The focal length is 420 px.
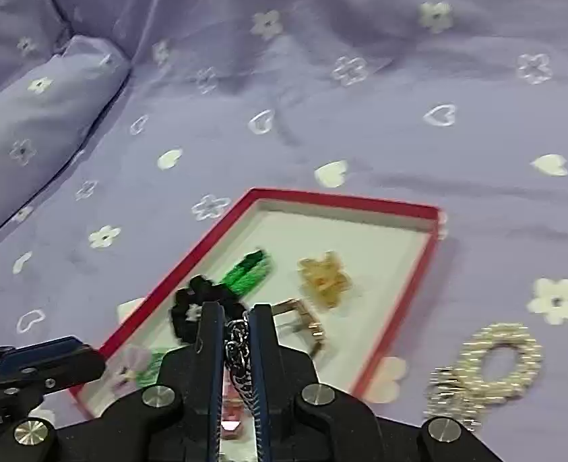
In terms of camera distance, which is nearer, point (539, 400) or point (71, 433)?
point (71, 433)

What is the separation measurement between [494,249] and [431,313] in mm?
81

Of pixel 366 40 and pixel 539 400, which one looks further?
pixel 366 40

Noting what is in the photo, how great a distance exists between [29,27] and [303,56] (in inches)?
26.36

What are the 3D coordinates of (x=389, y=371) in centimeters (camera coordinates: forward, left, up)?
(26.9, -7.4, -9.6)

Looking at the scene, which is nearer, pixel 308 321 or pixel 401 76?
pixel 308 321

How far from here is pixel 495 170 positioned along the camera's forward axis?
0.37 meters

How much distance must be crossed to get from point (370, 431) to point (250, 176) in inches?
17.57

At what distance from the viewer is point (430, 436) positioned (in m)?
0.07

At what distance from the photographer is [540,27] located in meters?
0.40

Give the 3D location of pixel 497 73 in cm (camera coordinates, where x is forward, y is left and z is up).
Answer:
(43.1, -26.6, 18.3)

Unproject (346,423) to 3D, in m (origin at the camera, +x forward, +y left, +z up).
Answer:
(0.071, -0.012, -0.036)

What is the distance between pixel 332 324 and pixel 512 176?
22.2cm

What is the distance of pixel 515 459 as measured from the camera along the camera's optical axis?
191mm

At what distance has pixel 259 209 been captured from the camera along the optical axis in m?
0.46

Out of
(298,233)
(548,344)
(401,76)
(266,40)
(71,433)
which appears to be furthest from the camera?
(266,40)

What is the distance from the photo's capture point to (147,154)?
600mm

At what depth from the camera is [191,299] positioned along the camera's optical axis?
35.1 cm

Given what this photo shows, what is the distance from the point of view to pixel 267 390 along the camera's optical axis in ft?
0.27

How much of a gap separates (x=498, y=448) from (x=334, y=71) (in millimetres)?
472

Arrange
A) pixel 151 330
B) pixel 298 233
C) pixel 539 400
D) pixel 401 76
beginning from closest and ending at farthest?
pixel 539 400 → pixel 151 330 → pixel 298 233 → pixel 401 76

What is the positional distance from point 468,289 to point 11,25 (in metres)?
0.98

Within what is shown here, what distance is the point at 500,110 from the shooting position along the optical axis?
1.334 feet
